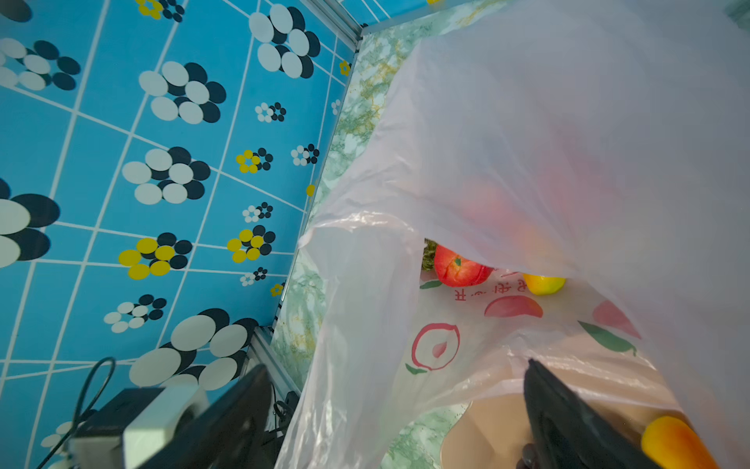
How far is it, along the gripper's heading, from the fingertips to the creased red fruit seen at column 459, row 272?
around 6.7 inches
